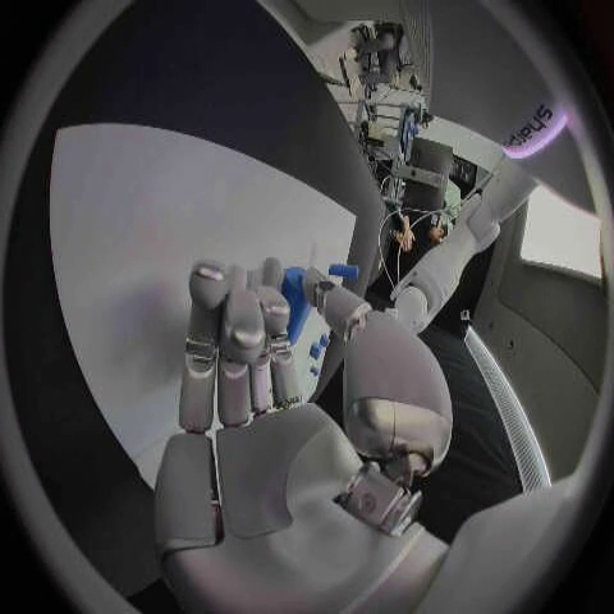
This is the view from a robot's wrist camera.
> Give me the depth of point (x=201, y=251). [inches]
approx. 3.9 inches
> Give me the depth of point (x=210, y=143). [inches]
approx. 3.1 inches
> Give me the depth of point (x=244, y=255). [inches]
approx. 5.1 inches
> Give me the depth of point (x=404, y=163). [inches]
approx. 39.6 inches
